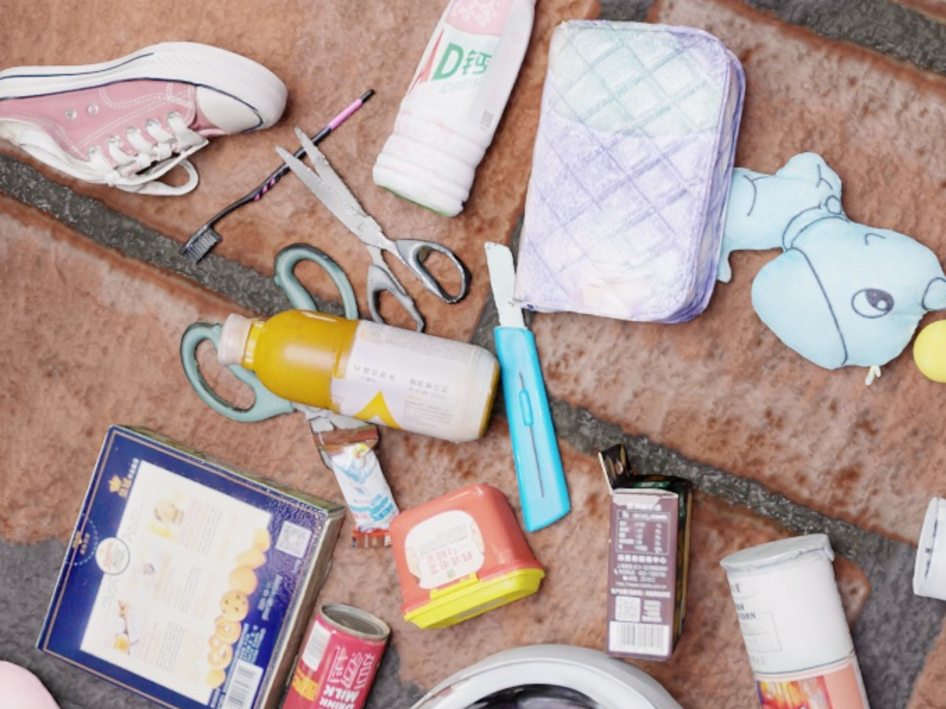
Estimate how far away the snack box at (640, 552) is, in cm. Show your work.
Edges: (622, 443), (631, 658)
Physical size across the line of sight ≈ 13.9 cm
Size in the image = sqrt((631 - 622)^2 + (658 - 443)^2) = 215 px
Focal length ≈ 1280 px
Distance from the camera = focal length * physical size / size in the image = 1280 * 13.9 / 215 = 82.8 cm
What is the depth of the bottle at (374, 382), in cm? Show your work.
Edges: (220, 336), (493, 400)
Physical size across the line of sight ≈ 19.2 cm
Size in the image = sqrt((493 - 220)^2 + (400 - 336)^2) = 280 px
Distance from the camera = focal length * physical size / size in the image = 1280 * 19.2 / 280 = 87.8 cm
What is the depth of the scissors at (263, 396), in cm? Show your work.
Edges: (316, 248), (316, 438)
Physical size across the line of sight ≈ 13.7 cm
Size in the image = 438 - 248 = 190 px
Distance from the camera = focal length * physical size / size in the image = 1280 * 13.7 / 190 = 92.3 cm
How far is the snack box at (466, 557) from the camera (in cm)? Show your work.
Edges: (403, 615), (539, 562)
Physical size across the line of sight ≈ 10.0 cm
Size in the image = sqrt((539 - 403)^2 + (615 - 562)^2) = 146 px
Distance from the camera = focal length * physical size / size in the image = 1280 * 10.0 / 146 = 87.7 cm
